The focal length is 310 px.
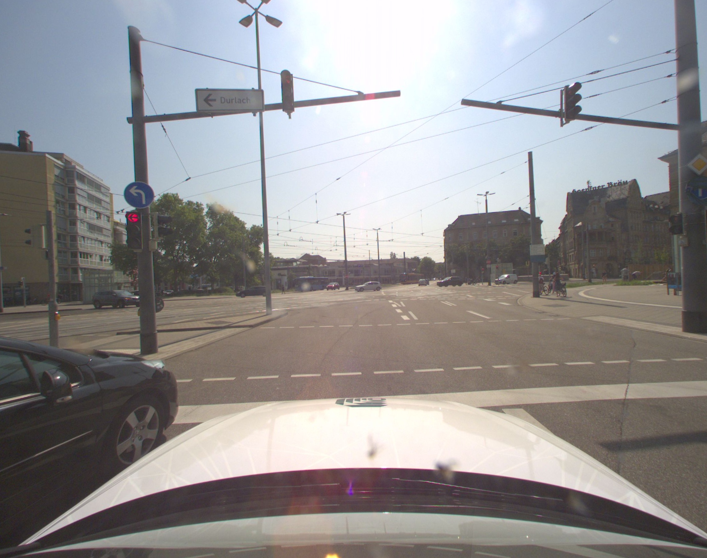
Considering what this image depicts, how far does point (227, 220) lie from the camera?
6786cm

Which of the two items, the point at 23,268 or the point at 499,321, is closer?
the point at 499,321

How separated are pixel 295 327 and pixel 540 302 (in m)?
14.5

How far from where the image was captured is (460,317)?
41.9 feet

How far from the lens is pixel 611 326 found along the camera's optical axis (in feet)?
31.5

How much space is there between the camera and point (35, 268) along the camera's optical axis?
155 feet

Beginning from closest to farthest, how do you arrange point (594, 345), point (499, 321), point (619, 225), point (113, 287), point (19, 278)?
point (594, 345) < point (499, 321) < point (113, 287) < point (19, 278) < point (619, 225)

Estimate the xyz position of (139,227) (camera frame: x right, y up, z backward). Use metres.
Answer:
(-40.39, 9.51, -58.64)

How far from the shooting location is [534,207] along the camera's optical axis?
72.1 feet

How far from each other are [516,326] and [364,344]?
557cm

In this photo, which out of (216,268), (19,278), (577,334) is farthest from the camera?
(216,268)

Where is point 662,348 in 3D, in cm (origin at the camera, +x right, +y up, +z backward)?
(656, -146, -649)

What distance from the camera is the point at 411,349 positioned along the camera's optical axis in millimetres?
7054

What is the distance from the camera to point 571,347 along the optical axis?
6.74 metres

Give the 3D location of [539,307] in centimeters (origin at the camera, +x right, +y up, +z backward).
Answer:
(968, -146, -1600)

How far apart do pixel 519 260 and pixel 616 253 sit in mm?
26856

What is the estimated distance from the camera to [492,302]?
19.4 meters

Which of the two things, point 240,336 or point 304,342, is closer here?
point 304,342

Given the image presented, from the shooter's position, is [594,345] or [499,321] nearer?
[594,345]

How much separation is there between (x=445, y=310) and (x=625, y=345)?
8.73 m

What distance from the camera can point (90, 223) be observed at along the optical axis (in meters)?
56.7

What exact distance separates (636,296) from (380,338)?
17926mm

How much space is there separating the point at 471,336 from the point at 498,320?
3856 mm
